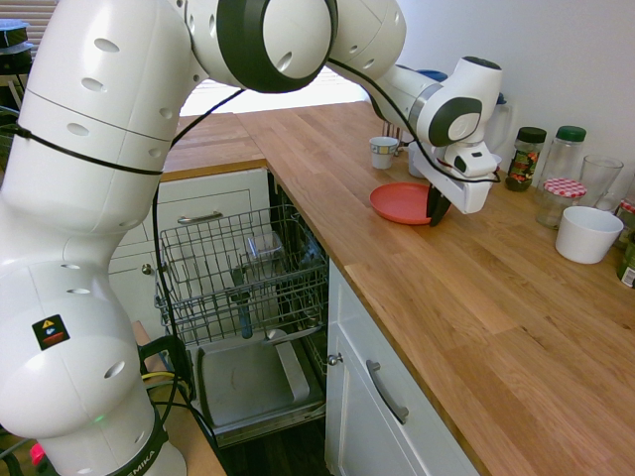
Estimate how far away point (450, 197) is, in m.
0.768
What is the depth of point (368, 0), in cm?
40.3
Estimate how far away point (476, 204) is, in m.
0.726
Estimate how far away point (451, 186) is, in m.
0.759
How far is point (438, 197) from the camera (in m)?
0.835
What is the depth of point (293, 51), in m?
0.309
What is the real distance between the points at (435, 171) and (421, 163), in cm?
5.2
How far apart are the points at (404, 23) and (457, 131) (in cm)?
22.8
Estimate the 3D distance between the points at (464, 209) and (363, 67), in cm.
38.0
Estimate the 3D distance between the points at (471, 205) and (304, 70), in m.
0.502
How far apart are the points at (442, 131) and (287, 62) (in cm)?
37.9
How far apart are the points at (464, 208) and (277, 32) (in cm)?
54.3
